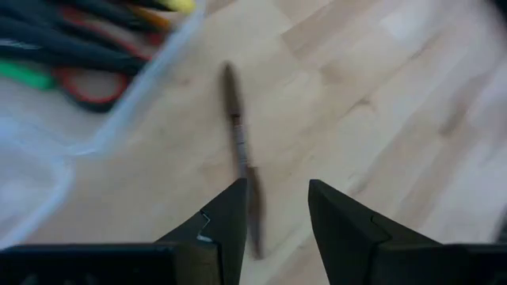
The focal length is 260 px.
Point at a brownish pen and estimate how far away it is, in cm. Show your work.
Position in the image: (254, 226)
Opposite edges: (227, 62), (262, 244)
Size in the image = sqrt((262 - 227)**2 + (244 - 62)**2) = 185 px
Real size ~ 13.6 cm
Distance from the camera = focal length * real size / size in the image = 260 * 13.6 / 185 = 19.1 cm
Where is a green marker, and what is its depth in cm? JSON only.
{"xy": [34, 78], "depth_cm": 14.8}
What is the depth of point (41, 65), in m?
0.151
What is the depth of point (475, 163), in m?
0.263
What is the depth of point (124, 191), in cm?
15.8
